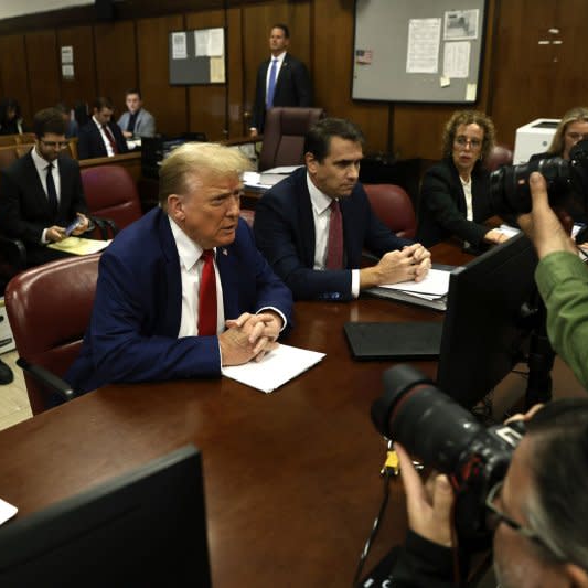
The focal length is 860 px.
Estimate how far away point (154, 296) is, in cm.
205.0
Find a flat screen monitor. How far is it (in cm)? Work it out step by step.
Position in the image: (488, 320)
Endpoints: (459, 402), (519, 234)
Apparent span = √((519 − 459)² + (402 − 234)²) = 178 px
Actual span ≈ 33.6 cm
Distance from the camera = focal length × actual span / apparent span = 860 × 33.6 / 178 = 162.3 cm
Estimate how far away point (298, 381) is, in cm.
185.2
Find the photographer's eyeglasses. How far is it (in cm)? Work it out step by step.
Position in the image: (511, 522)
Endpoints: (485, 496), (560, 559)
Apparent span = √((560 − 485)² + (559 − 496)²) = 98 px
Actual span ≈ 11.7 cm
Distance from the camera = focal length × actual span / apparent span = 860 × 11.7 / 98 = 102.7 cm
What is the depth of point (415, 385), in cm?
123.2
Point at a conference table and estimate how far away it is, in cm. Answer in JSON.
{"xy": [245, 447], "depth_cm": 160.2}
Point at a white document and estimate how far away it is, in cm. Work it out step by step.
Position in the image: (274, 367)
Endpoints: (225, 376), (325, 354)
Apparent span = √((325 − 225)² + (376 − 354)²) = 102 px
Actual span ≈ 22.6 cm
Distance from the camera = focal length × actual span / apparent span = 860 × 22.6 / 102 = 190.5 cm
